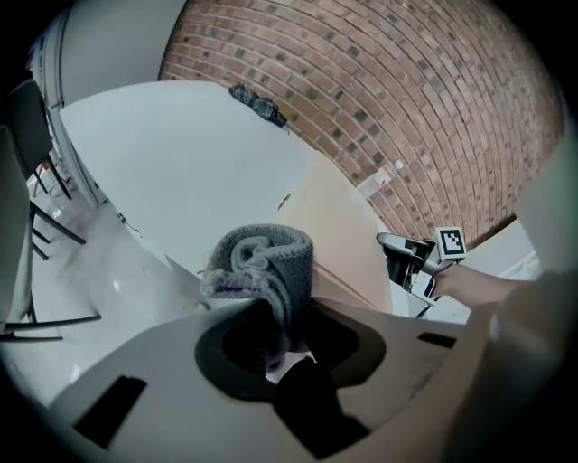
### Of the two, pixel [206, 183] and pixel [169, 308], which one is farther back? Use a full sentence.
Given pixel [206, 183] and pixel [169, 308], the farther one from the lens is pixel [206, 183].

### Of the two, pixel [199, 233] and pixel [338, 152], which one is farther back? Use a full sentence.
Given pixel [199, 233] and pixel [338, 152], the farther one from the lens is pixel [338, 152].

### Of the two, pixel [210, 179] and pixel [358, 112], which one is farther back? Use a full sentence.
Given pixel [210, 179] and pixel [358, 112], the farther one from the lens is pixel [358, 112].

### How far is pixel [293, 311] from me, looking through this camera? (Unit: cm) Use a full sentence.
The photo places pixel [293, 311] at a depth of 8.2 cm.

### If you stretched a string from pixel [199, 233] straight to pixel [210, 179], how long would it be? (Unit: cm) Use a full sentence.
The vector from pixel [199, 233] to pixel [210, 179] has a length of 9.1 cm.

